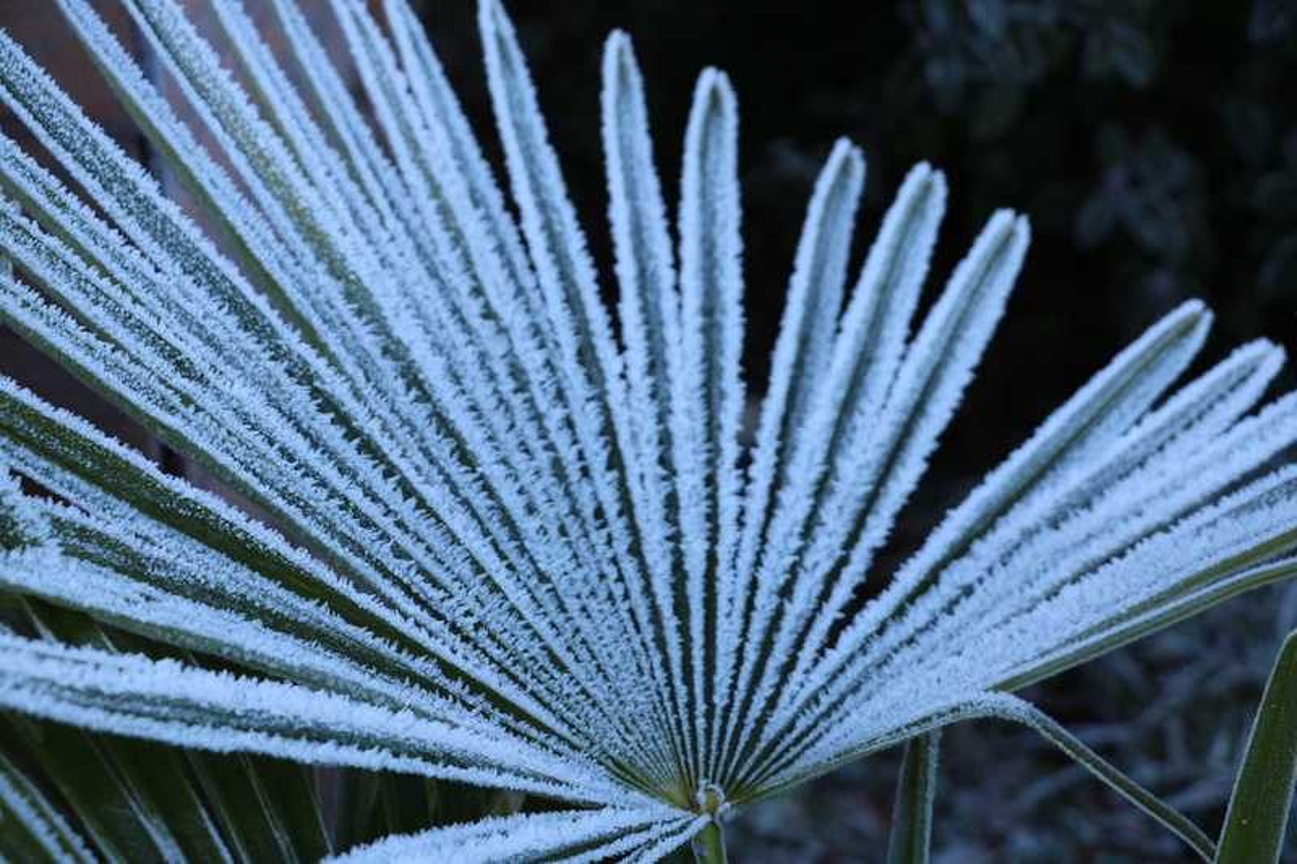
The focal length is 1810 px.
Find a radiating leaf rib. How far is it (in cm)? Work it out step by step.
Location: (646, 339)
Opposite edges: (621, 33), (680, 752)
Apparent size = sqrt((680 - 621)^2 + (752 - 33)^2) = 721 px
Actual size ≈ 35.0 cm
Distance = focal length * actual size / apparent size = 1810 * 35.0 / 721 = 87.9 cm
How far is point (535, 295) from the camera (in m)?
0.869
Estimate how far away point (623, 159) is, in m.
0.889
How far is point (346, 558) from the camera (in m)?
0.737
